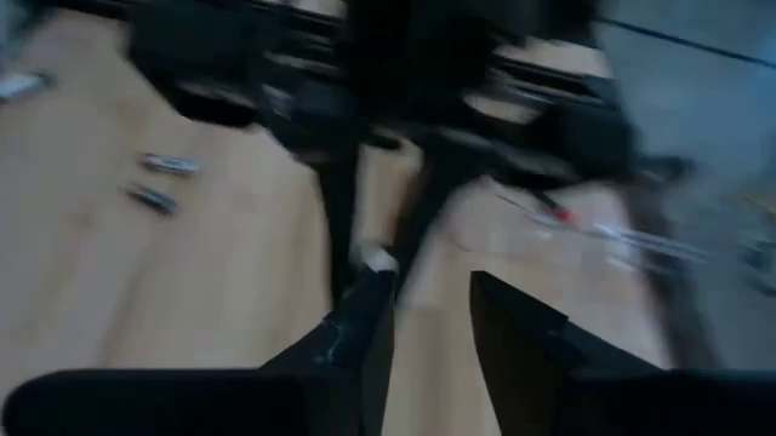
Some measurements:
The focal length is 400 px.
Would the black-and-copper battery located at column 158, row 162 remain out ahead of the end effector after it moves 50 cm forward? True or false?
False
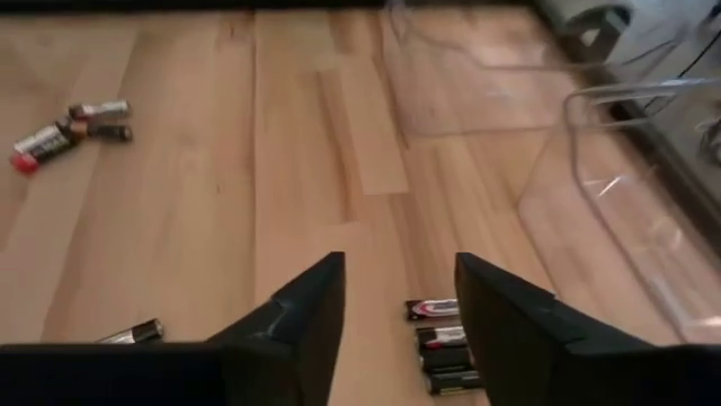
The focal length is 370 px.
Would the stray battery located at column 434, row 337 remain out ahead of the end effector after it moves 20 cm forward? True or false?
False
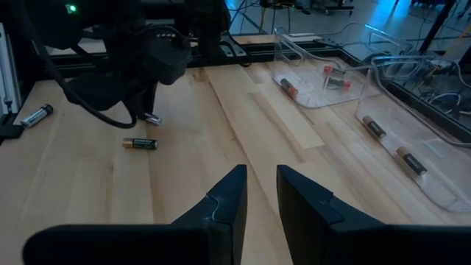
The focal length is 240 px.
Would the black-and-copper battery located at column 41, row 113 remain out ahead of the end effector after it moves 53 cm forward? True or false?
False
